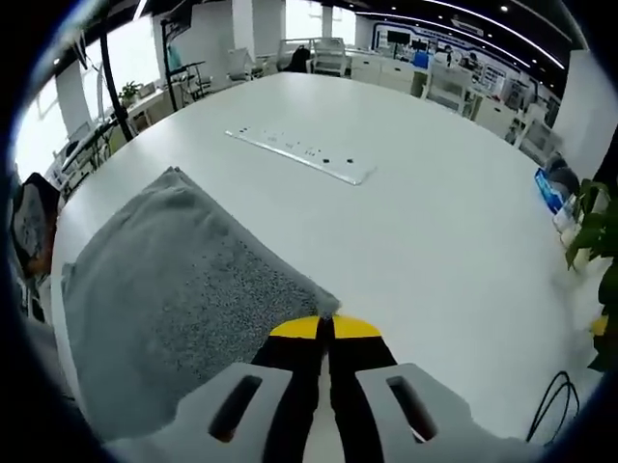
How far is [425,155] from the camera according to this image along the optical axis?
304 mm

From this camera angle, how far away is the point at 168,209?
8.00 inches

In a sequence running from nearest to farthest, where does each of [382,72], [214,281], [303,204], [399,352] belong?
1. [399,352]
2. [214,281]
3. [303,204]
4. [382,72]

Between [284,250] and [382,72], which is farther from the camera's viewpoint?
[382,72]

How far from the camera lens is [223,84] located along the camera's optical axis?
2.241 metres

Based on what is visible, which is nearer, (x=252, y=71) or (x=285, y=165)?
(x=285, y=165)

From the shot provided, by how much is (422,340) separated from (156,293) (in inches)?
9.50

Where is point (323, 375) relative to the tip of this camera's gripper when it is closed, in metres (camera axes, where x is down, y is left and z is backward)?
(0.053, 0.008, 0.010)

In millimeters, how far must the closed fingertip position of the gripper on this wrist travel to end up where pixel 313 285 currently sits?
30

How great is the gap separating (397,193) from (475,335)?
18.7 centimetres

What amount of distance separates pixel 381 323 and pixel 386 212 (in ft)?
0.398

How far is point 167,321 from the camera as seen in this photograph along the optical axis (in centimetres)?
12.6

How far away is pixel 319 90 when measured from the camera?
1.786ft

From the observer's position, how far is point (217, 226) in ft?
0.622

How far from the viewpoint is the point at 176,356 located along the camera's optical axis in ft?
0.358

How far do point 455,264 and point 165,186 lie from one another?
382 millimetres

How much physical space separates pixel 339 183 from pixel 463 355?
0.234 metres

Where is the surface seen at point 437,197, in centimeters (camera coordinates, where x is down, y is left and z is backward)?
(-3.7, -15.7, -23.8)

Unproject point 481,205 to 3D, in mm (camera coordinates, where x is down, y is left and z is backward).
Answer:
(-29, -239, -232)

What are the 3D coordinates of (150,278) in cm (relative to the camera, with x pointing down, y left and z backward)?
(5.4, 17.1, -14.8)

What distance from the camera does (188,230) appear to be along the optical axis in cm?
18.7

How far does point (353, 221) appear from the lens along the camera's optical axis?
0.691 ft

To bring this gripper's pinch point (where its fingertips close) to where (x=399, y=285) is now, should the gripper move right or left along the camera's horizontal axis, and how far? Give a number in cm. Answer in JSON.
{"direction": "right", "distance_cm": 5.9}

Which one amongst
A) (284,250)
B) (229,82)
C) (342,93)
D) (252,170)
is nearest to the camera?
(284,250)

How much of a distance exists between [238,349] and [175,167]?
320 millimetres

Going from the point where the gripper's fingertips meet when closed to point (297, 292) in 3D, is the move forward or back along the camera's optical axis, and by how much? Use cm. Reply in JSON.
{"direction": "forward", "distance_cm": 2.1}

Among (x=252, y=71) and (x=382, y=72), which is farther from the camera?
(x=252, y=71)
